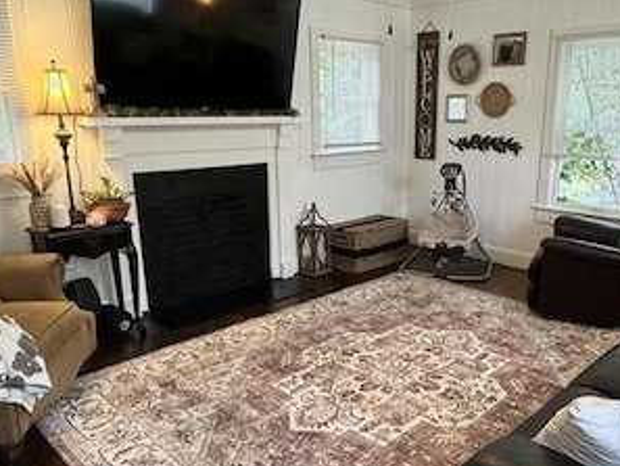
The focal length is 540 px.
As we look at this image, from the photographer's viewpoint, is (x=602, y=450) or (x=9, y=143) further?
(x=9, y=143)

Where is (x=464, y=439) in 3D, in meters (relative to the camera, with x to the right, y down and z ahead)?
(0.69, 0.92, 2.29)

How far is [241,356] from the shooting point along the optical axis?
322 centimetres

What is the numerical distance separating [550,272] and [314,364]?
1.70 meters

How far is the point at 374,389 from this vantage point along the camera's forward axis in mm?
2742

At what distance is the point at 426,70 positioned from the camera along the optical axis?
525 centimetres

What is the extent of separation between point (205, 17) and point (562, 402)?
3.26 metres

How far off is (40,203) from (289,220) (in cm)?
197

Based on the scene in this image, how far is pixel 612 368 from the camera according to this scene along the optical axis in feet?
6.41

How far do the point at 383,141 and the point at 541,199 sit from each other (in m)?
1.67

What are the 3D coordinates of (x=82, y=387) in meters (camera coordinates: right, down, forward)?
(-1.15, 0.81, 2.95)

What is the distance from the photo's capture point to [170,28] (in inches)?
145

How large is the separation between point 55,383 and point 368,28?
397 centimetres

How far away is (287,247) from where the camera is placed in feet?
15.7

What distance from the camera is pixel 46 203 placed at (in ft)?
11.0

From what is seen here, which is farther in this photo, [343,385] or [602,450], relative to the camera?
[343,385]

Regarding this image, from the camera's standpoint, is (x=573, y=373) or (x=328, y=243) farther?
(x=328, y=243)

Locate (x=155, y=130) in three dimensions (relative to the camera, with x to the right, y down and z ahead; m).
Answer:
(-1.01, -0.68, 3.92)

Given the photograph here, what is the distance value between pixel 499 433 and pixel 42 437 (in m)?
2.04

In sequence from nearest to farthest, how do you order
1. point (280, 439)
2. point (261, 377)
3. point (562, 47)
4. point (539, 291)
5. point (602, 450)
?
point (602, 450), point (280, 439), point (261, 377), point (539, 291), point (562, 47)

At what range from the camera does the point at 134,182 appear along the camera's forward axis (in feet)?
12.8

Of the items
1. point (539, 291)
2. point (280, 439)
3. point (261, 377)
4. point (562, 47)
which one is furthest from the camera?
point (562, 47)

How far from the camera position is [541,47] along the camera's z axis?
441cm
